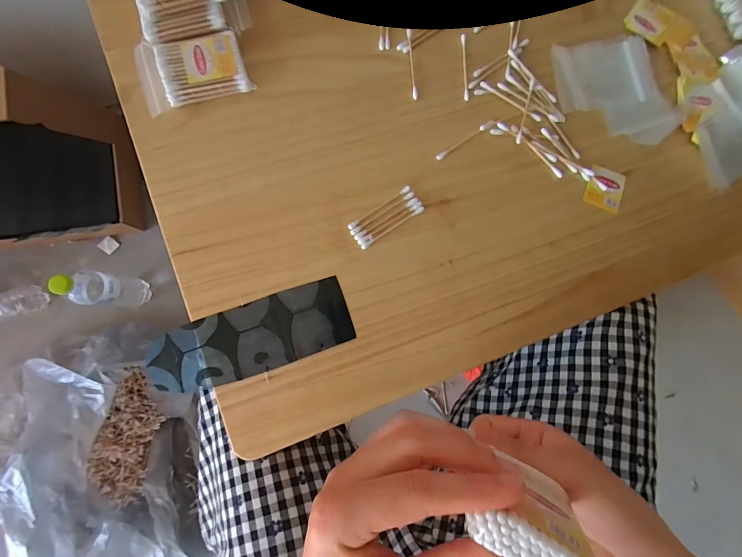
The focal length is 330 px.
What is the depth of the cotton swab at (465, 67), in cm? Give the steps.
Edges: (463, 33), (467, 101)
Physical size ≈ 6.9 cm
Apparent size = √((467 - 463)² + (101 - 33)²) = 68 px
Distance from the camera = focal length · physical size / apparent size = 330 · 6.9 / 68 = 33.5 cm
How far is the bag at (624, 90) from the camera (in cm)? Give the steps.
Edges: (562, 111), (678, 111)
Physical size ≈ 12.2 cm
Apparent size = 678 - 562 = 116 px
Distance from the camera = focal length · physical size / apparent size = 330 · 12.2 / 116 = 34.7 cm
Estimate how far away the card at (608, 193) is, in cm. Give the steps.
Edges: (610, 170), (598, 208)
Physical size ≈ 4.2 cm
Apparent size = √((610 - 598)² + (208 - 170)²) = 40 px
Distance from the camera = focal length · physical size / apparent size = 330 · 4.2 / 40 = 34.6 cm
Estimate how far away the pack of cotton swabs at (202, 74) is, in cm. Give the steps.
Edges: (140, 81), (241, 54)
Physical size ≈ 9.3 cm
Apparent size = √((241 - 140)² + (81 - 54)²) = 105 px
Distance from the camera = focal length · physical size / apparent size = 330 · 9.3 / 105 = 29.2 cm
